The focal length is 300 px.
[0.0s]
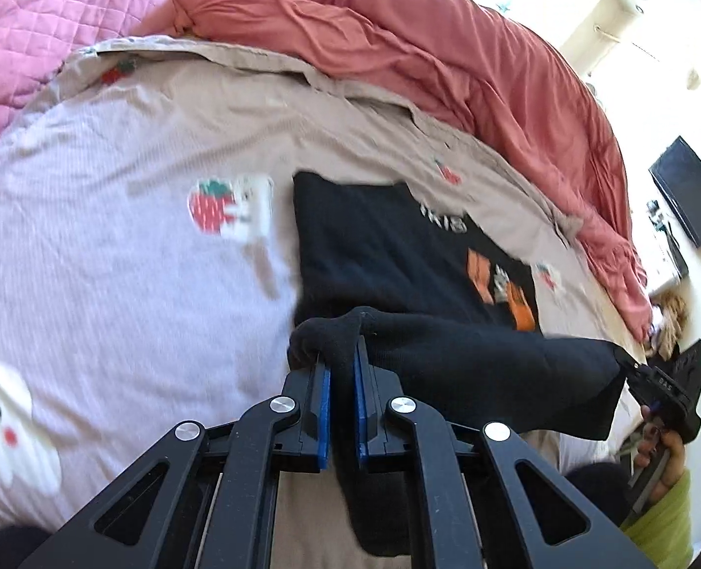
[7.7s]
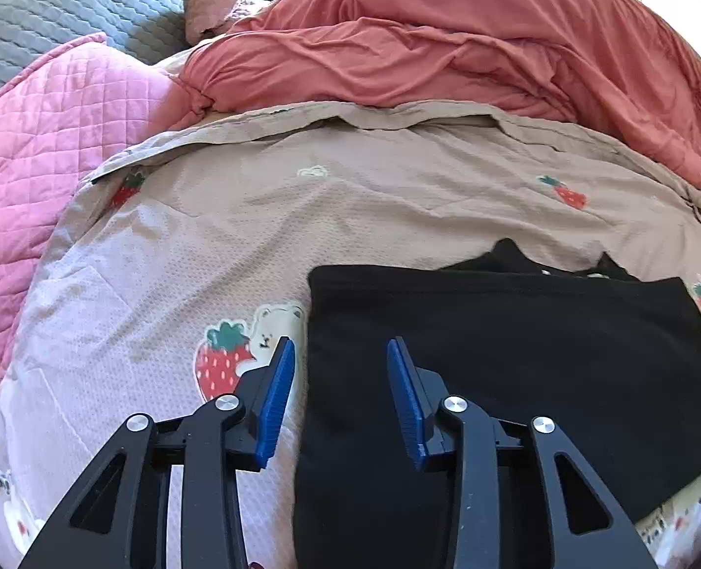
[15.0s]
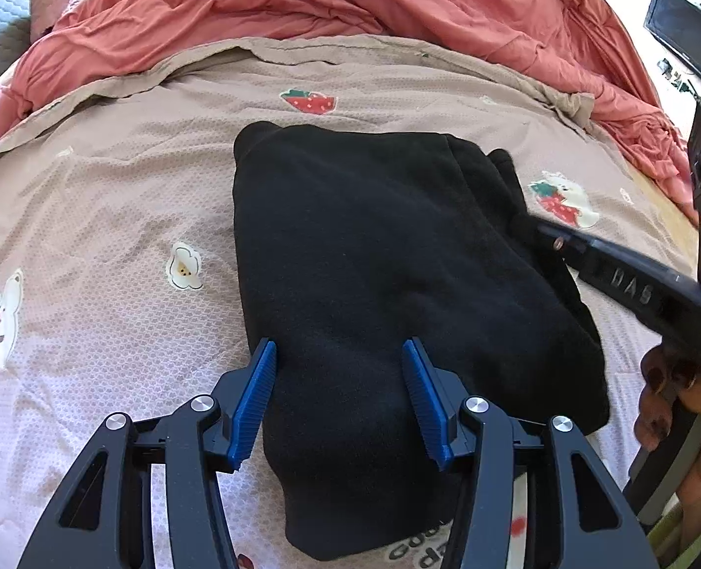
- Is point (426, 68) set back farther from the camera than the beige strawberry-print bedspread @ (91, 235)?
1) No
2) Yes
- 2
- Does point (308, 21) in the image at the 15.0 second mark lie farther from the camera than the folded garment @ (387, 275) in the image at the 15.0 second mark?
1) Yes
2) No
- 1
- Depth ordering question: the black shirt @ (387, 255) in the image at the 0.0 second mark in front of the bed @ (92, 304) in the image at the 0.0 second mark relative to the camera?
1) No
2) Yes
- 1
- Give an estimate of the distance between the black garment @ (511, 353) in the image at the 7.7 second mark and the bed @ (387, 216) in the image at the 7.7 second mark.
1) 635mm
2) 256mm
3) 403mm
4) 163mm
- 4
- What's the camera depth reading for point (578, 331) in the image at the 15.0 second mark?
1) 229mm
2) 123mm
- 2
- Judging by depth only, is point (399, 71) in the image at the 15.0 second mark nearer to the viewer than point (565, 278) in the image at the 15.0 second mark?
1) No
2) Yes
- 1
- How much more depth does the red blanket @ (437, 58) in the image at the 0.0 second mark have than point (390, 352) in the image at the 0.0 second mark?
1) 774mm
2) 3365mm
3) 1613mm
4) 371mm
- 4
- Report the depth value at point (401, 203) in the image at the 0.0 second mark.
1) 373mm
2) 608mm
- 1
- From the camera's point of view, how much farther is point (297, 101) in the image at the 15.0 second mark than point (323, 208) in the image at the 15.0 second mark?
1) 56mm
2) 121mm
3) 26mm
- 2
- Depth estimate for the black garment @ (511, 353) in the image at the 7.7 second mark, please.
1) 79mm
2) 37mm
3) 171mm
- 3
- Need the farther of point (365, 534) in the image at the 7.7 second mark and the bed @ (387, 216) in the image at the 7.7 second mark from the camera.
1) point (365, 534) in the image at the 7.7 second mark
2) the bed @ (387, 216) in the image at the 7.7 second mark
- 2
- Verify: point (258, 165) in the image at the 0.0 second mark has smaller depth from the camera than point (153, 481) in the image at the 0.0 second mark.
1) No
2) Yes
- 1
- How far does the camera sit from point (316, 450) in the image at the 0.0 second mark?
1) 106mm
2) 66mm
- 2
